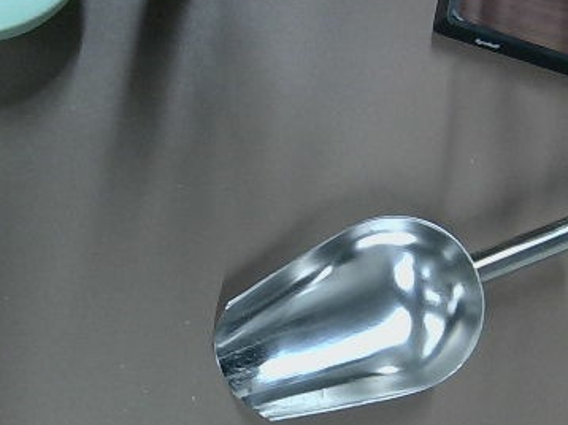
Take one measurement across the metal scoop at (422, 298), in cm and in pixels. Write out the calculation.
Actual span ≈ 9.1 cm
Edge pixels: (406, 218), (440, 379)
Span in pixels = √((440 - 406)² + (379 - 218)²) = 165 px
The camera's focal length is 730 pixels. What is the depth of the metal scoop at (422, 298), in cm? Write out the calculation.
Distance from the camera = focal length · actual span / span in pixels = 730 · 9.1 / 165 = 40.3 cm
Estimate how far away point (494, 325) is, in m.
0.451
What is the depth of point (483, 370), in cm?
44.7
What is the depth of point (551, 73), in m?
0.472
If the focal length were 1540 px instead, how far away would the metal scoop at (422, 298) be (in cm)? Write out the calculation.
Distance from the camera = focal length · actual span / span in pixels = 1540 · 9.1 / 165 = 84.9 cm
